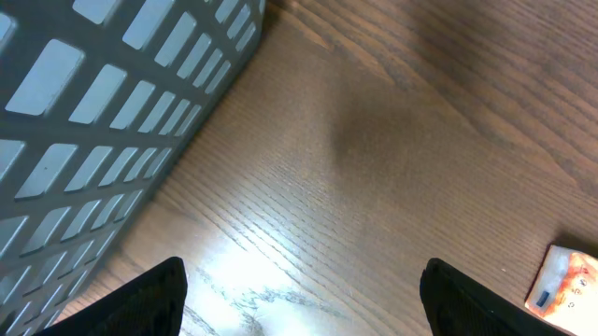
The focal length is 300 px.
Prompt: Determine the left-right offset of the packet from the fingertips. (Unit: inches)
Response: right 7.5

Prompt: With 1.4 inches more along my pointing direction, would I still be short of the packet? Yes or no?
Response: yes

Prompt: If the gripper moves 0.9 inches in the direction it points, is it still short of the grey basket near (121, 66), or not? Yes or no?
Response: yes

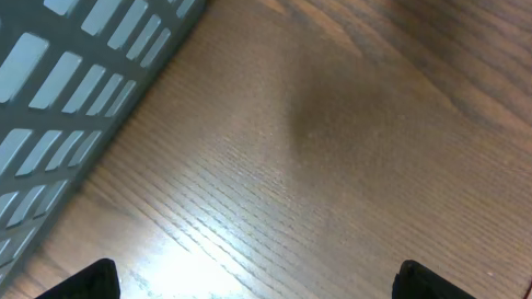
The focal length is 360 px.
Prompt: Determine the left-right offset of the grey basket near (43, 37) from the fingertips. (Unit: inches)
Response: left 2.8

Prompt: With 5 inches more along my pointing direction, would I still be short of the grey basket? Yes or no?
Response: no

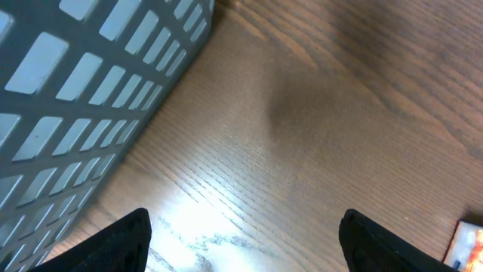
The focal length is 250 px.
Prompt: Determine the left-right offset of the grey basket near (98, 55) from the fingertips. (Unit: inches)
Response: left 2.8

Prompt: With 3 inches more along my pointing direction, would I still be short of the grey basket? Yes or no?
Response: no

